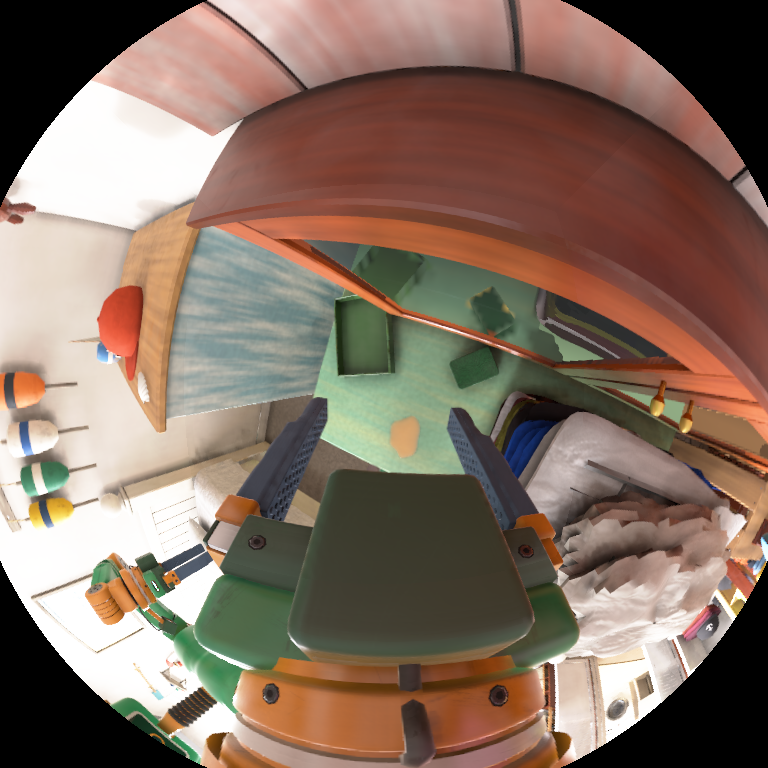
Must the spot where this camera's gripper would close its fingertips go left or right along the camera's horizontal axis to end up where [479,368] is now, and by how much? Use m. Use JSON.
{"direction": "right", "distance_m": 0.197}

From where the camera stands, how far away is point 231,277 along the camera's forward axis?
0.44m

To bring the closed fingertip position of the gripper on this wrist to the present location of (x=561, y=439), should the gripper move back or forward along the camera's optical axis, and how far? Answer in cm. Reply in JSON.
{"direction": "forward", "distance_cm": 2.2}

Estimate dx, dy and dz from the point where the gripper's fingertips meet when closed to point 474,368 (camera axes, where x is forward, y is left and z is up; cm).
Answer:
(34.4, -18.7, 5.3)

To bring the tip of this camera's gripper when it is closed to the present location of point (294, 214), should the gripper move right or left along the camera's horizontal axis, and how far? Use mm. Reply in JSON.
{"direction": "left", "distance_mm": 49}

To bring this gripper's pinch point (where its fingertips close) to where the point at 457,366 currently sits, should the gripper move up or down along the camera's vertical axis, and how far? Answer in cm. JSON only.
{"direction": "up", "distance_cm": 5.7}

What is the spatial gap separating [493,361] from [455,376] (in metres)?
0.09

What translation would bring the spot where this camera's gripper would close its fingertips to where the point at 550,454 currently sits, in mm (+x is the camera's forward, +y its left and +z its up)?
(28, -151, -45)

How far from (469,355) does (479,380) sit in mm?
57

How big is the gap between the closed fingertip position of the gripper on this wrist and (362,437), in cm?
50.0

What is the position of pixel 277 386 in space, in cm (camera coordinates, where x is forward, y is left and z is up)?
(71.1, 31.6, -0.7)

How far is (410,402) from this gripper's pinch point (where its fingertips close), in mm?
436

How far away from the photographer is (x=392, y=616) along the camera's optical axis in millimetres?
21

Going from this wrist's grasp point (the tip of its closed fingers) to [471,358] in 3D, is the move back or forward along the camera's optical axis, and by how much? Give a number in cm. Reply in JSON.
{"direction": "forward", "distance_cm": 34.4}

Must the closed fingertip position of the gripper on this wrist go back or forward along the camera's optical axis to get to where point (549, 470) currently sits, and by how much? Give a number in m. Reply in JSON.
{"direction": "forward", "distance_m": 0.027}

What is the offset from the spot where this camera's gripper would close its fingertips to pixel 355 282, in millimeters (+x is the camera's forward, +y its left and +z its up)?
(152, 41, 155)

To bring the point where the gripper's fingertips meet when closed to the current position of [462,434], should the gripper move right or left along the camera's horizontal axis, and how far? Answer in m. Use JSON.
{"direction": "right", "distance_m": 0.041}

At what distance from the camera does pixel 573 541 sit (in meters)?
0.15

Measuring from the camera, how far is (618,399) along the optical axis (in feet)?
1.31

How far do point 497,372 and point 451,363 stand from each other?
0.330 feet
